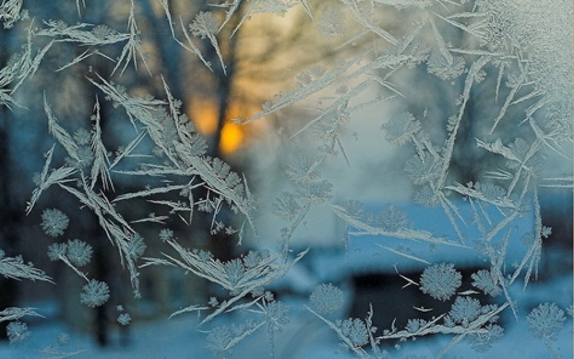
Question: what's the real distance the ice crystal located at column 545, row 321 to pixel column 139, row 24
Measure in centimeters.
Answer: 19.3 centimetres

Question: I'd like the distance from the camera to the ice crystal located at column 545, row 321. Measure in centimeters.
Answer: 35.0 centimetres

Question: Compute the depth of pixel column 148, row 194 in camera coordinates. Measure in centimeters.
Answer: 34.6 centimetres

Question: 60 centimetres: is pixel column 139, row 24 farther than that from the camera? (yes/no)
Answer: no

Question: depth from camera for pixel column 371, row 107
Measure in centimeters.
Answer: 34.6 centimetres

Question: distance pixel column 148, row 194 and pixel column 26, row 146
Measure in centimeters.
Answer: 5.0 centimetres

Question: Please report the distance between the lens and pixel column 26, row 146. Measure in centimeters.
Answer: 34.7 centimetres

